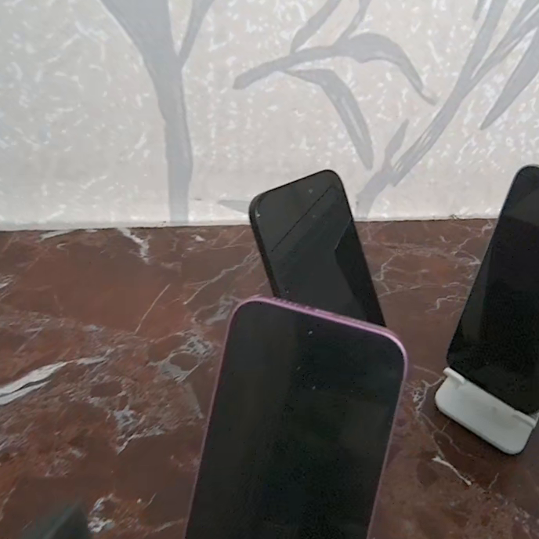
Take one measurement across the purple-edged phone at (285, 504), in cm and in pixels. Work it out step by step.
Actual size: about 7.0 cm
Edges: (195, 484), (370, 524)
Size in pixels = sqrt((370 - 195)^2 + (524 - 484)^2) = 180 px
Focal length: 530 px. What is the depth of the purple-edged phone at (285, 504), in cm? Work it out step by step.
Distance from the camera = focal length * actual size / size in pixels = 530 * 7.0 / 180 = 20.6 cm
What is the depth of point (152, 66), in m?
0.487
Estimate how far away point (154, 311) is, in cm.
42.8
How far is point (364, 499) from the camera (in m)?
0.200
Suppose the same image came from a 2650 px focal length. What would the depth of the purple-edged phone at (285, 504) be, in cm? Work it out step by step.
Distance from the camera = focal length * actual size / size in pixels = 2650 * 7.0 / 180 = 103.1 cm
